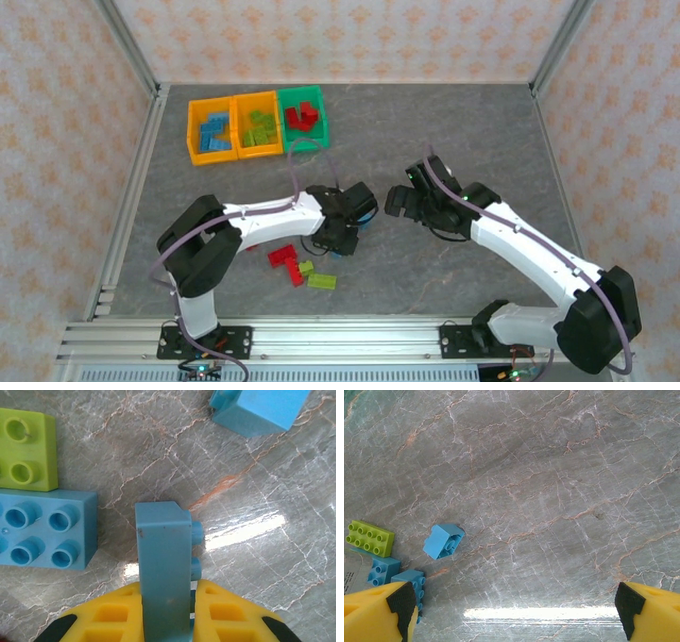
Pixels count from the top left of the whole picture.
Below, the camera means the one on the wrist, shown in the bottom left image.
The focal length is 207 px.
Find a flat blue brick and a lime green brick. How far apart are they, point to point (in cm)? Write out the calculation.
Flat blue brick: at (44, 527), depth: about 8.4 cm
Lime green brick: at (26, 455), depth: about 8.4 cm
Offset across the image: about 3.0 cm
Depth offset = 8.4 - 8.4 = 0.0 cm
Distance = sqrt(offset across the image^2 + depth offset^2) = sqrt(3.0^2 + 0.0^2) = 3.0 cm
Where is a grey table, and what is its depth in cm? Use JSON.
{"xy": [252, 521], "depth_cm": 10.7}
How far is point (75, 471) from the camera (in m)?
0.096
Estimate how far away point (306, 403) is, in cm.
9.1
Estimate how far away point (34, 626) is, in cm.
12.1
